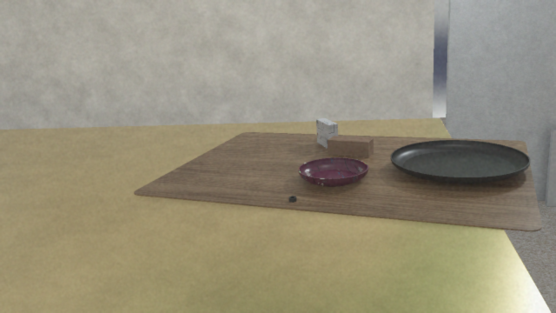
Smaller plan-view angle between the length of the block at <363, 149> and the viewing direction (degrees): 62°
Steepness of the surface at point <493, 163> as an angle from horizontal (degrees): 0°
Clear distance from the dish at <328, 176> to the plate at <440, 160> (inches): 1.4 inches
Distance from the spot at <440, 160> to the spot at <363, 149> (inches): 4.7 inches
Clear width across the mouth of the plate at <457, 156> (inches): 7.2 inches
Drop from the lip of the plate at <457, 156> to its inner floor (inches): 0.5 inches
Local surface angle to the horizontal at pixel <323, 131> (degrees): 90°
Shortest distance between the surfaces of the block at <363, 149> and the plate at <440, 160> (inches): 1.8 inches
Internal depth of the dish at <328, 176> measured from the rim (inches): 0.6 inches
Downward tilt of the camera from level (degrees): 16°
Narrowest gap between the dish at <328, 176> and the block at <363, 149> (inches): 2.4 inches
